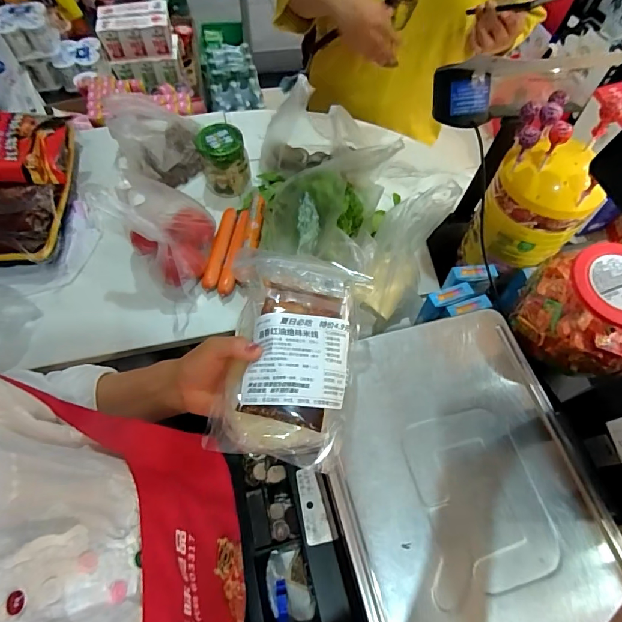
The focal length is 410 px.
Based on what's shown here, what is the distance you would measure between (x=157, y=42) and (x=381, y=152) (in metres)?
1.041

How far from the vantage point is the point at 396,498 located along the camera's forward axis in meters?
0.408

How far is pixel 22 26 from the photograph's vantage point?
1.089 metres

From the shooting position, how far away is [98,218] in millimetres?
787

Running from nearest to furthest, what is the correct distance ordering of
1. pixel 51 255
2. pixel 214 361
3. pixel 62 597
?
pixel 62 597
pixel 214 361
pixel 51 255

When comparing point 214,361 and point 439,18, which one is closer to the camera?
point 214,361

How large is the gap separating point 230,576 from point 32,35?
4.531 feet

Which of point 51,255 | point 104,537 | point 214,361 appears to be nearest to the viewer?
point 104,537

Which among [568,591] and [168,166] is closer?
[568,591]

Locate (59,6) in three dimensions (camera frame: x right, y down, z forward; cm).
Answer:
(-77.6, -93.9, 127.7)

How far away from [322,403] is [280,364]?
0.048m

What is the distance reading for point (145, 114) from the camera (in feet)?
2.605

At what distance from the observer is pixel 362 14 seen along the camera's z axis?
2.327ft

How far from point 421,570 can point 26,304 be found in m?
0.703

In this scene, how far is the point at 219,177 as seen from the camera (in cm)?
76.4

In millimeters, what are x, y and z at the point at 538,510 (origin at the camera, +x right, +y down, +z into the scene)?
(225, 197, 409)

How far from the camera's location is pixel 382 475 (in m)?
0.417

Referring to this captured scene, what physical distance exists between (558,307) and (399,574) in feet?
1.078

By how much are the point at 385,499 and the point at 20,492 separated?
0.999 feet

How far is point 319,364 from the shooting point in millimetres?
353

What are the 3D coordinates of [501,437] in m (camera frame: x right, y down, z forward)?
(0.203, 0.135, 0.440)

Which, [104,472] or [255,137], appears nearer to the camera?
[104,472]

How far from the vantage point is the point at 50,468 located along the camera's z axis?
26.7cm
